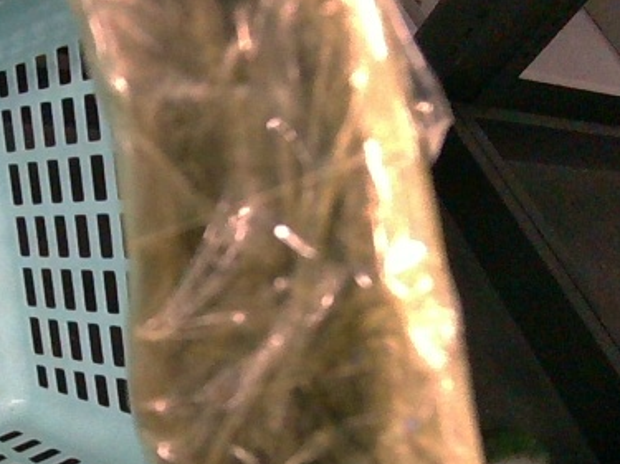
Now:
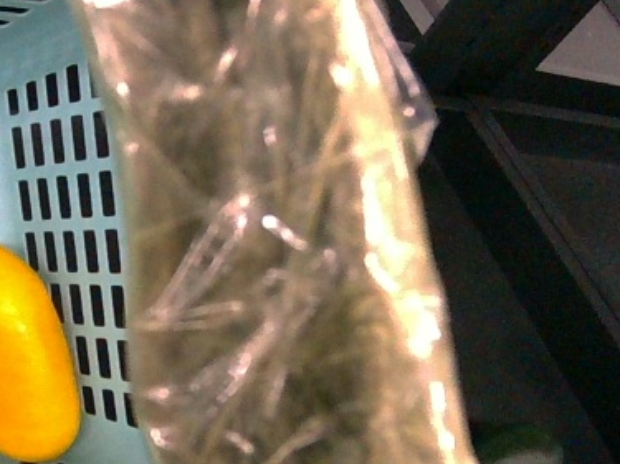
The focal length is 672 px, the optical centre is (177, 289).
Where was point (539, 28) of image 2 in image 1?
[522, 37]
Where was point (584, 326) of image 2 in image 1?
[569, 331]
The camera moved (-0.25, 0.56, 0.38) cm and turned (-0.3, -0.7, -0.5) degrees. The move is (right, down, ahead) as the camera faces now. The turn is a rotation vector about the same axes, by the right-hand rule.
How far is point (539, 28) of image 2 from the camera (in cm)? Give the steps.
Match in image 1: (522, 37)
Lens distortion: small
Without the rotation = (522, 37) rotated by (0.3, 0.7, 0.5) degrees = (535, 34)
Disparity in y = 34 − 28 = 6 px, too small to triangulate
Estimated depth ≈ 84.3 cm
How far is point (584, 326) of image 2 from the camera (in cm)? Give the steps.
Match in image 1: (569, 331)
Lens distortion: small
Without the rotation = (569, 331) rotated by (0.3, 0.7, 0.5) degrees = (580, 331)
Disparity in y = 331 − 326 = 5 px, too small to triangulate
Estimated depth ≈ 75.0 cm
